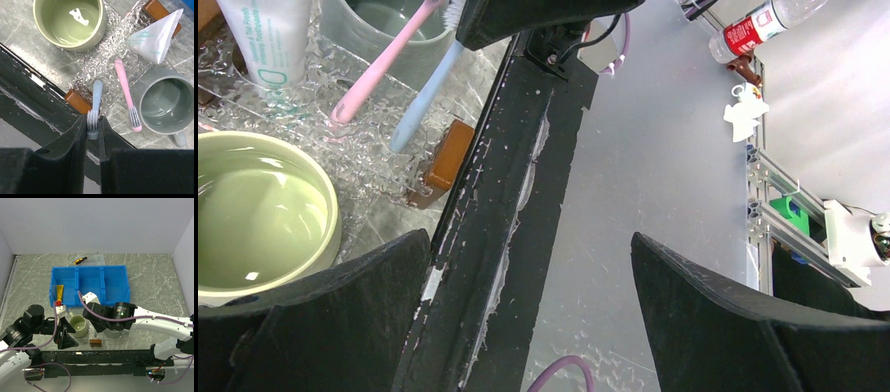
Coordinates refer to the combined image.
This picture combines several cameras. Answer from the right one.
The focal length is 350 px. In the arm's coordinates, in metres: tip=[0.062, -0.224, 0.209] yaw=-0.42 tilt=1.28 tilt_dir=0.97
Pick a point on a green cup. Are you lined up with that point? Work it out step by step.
Green cup: pixel (255, 212)
Going straight down, the gripper lands at: (416, 280)
Offset right in the image ≈ -0.122 m
Offset up in the image ≈ 0.038 m
Image right, in the arm's axes = (cos(yaw), sin(yaw)) = (cos(-0.42), sin(-0.42)) = (0.913, -0.408)
Image up, in the arm's axes = (-sin(yaw), cos(yaw)) = (0.408, 0.913)
Move = offset right * image right + offset up * image up = -0.122 * (0.913, -0.408) + 0.038 * (0.408, 0.913) = (-0.096, 0.084) m
New position = tip + move = (0.062, -0.224) + (-0.096, 0.084) = (-0.034, -0.140) m
Distance to move = sqrt((-0.096)^2 + 0.084^2) = 0.128 m
Lined up (within 0.02 m)? 0.128 >= 0.02, so no
